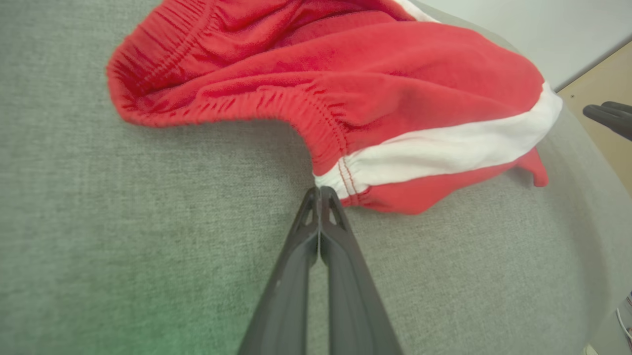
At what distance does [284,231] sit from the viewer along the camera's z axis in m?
0.110

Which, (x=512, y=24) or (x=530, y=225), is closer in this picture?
(x=530, y=225)

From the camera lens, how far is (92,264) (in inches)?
3.11

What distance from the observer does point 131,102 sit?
0.322ft

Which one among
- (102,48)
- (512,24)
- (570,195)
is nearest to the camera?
(102,48)

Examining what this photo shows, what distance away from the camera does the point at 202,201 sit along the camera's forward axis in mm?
100

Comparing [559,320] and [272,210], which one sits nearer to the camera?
[272,210]

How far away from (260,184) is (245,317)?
0.186 ft

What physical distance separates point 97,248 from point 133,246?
0.011 m

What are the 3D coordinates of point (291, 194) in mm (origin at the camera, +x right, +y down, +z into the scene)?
(-12, 3, 118)

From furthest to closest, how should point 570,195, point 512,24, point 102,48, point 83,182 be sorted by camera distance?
point 512,24
point 570,195
point 102,48
point 83,182

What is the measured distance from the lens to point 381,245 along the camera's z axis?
12.9cm

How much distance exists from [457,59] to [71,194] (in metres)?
0.191

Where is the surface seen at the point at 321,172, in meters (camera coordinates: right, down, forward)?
(0.002, -0.007, 0.109)

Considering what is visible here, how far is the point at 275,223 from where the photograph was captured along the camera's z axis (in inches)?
4.31

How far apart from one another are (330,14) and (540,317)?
255 mm

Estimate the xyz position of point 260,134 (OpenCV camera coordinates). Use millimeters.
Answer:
(-28, -28, 124)

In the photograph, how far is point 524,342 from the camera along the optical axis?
0.483 feet

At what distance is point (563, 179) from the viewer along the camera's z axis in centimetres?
27.0

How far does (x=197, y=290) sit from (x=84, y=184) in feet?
0.189

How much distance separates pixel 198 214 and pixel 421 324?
12.3cm

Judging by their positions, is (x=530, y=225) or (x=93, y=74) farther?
(x=530, y=225)

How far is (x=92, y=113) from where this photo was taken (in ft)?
0.315
